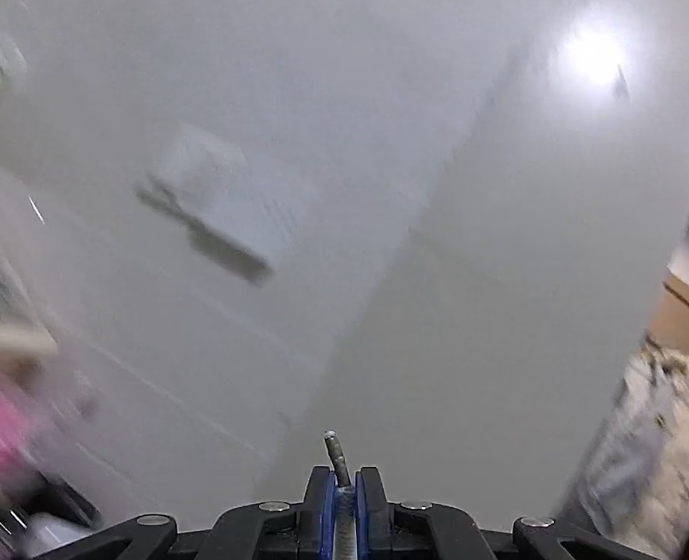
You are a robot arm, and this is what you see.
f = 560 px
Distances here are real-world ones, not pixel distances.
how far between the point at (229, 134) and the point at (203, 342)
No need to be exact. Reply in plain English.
The distance separating the point at (229, 134) and the point at (203, 342) is roughly 0.23 m.
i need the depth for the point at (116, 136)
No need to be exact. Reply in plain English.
Along the camera's viewing axis, the point at (116, 136) is 0.59 m out.
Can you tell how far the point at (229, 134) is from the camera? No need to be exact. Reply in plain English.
The camera sees the point at (229, 134) at a depth of 0.58 m.
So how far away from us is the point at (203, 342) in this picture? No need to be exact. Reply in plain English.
The scene depth at the point at (203, 342) is 0.54 m.
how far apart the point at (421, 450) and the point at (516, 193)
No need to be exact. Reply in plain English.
The distance separating the point at (421, 450) and the point at (516, 193) is roughly 0.29 m.
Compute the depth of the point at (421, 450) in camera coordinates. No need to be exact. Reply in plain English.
The point at (421, 450) has a depth from the camera of 0.52 m.
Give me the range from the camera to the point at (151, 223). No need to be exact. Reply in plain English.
The depth of the point at (151, 223) is 0.56 m.
